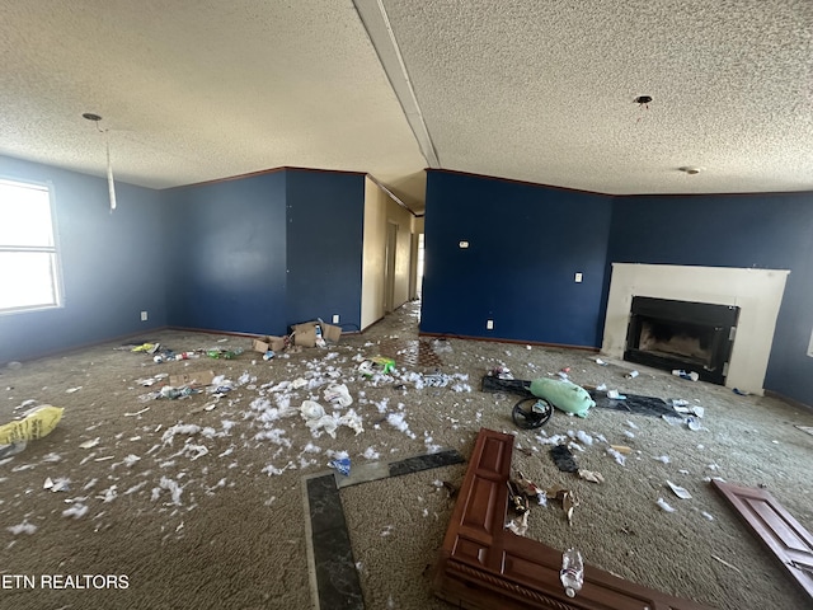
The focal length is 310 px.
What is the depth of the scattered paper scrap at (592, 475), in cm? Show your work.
Opposite edges: (577, 473), (604, 480)
True span: about 16.2 cm
Apparent span = sqrt((604 - 577)^2 + (480 - 473)^2) = 28 px
Depth = focal length * true span / apparent span = 310 * 16.2 / 28 = 179.4 cm
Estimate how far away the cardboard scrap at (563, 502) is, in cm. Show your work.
Opposite edges: (546, 492), (572, 521)
True span: about 20.3 cm
Apparent span = sqrt((572 - 546)^2 + (521 - 492)^2) = 39 px
Depth = focal length * true span / apparent span = 310 * 20.3 / 39 = 161.4 cm
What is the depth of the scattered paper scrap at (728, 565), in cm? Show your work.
Opposite edges: (711, 555), (741, 573)
True span: about 14.8 cm
Apparent span = sqrt((741 - 711)^2 + (573 - 555)^2) = 35 px
Depth = focal length * true span / apparent span = 310 * 14.8 / 35 = 131.1 cm
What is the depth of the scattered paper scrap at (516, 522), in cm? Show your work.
Opposite edges: (525, 512), (525, 535)
True span: about 10.9 cm
Apparent span = 535 - 512 = 23 px
Depth = focal length * true span / apparent span = 310 * 10.9 / 23 = 146.9 cm
